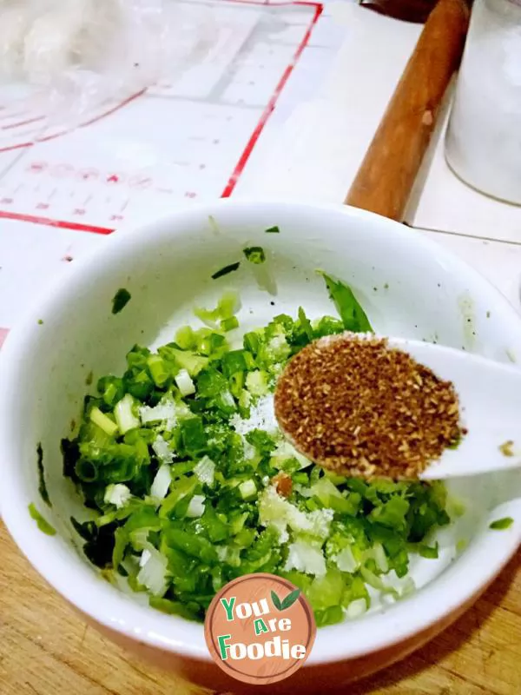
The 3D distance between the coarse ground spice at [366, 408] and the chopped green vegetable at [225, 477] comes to 4.3 centimetres.
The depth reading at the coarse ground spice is 23.3 centimetres.
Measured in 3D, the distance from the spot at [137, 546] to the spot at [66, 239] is 12.5 centimetres.
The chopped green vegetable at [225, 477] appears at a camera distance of 25.0 centimetres.
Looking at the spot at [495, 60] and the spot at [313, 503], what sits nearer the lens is the spot at [313, 503].
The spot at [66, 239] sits 32.2 centimetres from the camera.
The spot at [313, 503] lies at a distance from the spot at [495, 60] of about 15.0 centimetres.
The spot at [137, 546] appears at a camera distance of 23.5 centimetres.
